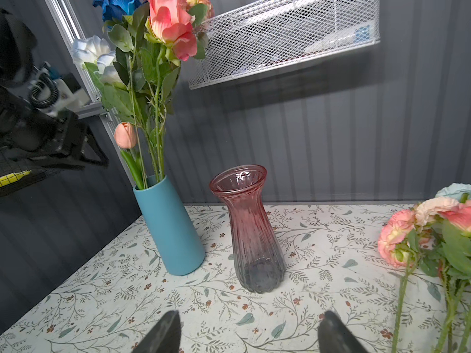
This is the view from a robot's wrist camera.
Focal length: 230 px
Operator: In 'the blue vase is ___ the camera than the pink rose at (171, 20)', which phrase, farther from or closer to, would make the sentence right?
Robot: farther from
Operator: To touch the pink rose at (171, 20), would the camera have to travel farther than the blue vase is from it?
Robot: no
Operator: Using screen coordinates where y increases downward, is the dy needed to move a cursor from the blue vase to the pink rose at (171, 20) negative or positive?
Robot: negative
